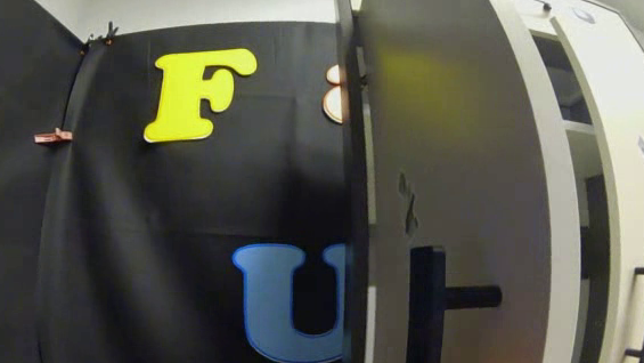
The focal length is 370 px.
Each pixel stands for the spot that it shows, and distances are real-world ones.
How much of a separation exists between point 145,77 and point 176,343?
2.718 ft

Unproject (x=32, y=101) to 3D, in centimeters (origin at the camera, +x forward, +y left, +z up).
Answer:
(71.5, 73.0, 29.0)

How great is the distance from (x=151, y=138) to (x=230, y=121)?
0.214 meters

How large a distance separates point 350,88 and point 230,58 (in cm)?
70.5

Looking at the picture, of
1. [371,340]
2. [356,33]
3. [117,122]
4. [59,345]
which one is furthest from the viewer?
[117,122]

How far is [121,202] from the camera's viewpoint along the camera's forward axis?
0.802 m

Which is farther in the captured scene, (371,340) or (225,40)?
(225,40)

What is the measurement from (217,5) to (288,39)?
0.315 metres

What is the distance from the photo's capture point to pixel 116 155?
0.842 meters

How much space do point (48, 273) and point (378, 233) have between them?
0.801m

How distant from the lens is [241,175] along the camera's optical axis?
86.7 centimetres

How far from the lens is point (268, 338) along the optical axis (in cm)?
76.1

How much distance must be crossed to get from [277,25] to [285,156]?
0.500 m

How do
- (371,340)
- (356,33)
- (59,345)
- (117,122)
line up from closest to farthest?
(371,340) → (356,33) → (59,345) → (117,122)

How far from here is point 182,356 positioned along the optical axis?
718 mm

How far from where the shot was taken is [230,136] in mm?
895

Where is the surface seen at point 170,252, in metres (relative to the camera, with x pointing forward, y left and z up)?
(0.794, 0.359, -0.184)

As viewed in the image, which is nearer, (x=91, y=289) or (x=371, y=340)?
(x=371, y=340)

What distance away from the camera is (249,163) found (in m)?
0.877

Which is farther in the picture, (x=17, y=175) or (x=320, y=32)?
(x=320, y=32)

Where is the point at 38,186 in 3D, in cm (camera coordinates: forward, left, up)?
(71.5, 70.2, 2.4)

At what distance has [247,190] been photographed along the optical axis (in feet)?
2.811

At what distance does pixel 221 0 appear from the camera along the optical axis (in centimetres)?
106.6
